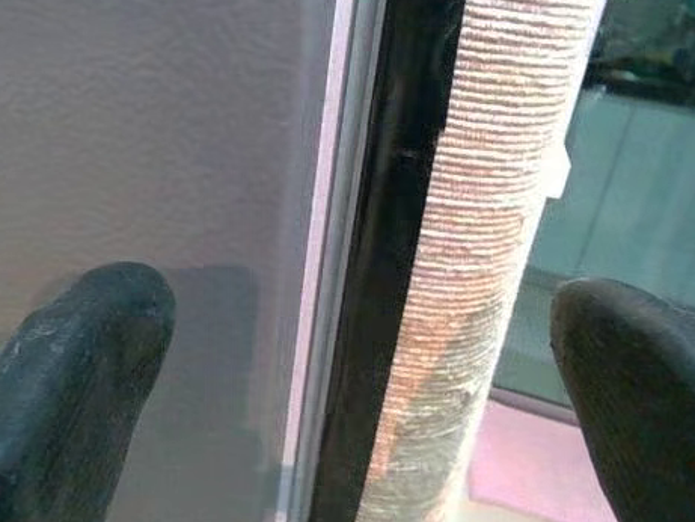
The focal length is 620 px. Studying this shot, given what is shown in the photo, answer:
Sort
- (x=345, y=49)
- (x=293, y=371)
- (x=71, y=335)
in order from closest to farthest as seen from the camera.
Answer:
(x=71, y=335) → (x=345, y=49) → (x=293, y=371)

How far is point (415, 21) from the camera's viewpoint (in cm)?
10.4

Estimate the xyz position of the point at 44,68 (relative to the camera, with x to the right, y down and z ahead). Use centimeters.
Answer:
(-6.4, -4.0, 12.3)

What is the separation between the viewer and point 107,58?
0.388 feet

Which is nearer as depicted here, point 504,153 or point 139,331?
point 139,331

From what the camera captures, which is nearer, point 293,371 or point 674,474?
point 674,474

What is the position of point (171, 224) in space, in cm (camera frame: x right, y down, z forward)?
(-3.9, -0.8, 13.2)

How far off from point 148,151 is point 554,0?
0.273 feet

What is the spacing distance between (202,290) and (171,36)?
5.5cm

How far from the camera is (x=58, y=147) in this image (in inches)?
5.14

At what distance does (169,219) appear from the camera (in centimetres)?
13.2

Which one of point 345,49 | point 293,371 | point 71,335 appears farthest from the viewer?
point 293,371

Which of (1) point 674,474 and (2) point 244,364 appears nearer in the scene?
(1) point 674,474

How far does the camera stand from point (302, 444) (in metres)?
0.151

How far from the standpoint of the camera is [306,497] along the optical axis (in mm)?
159

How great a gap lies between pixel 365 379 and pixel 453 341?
0.021m

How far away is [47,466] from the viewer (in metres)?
0.059

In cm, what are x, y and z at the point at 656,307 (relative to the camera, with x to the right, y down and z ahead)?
(4.2, 0.6, 8.6)

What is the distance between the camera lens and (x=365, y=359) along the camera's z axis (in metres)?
0.136

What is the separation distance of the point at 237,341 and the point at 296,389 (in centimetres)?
1.8

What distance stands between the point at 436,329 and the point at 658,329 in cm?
5.7

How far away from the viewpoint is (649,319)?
8.3cm

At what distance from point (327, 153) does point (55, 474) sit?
75 mm
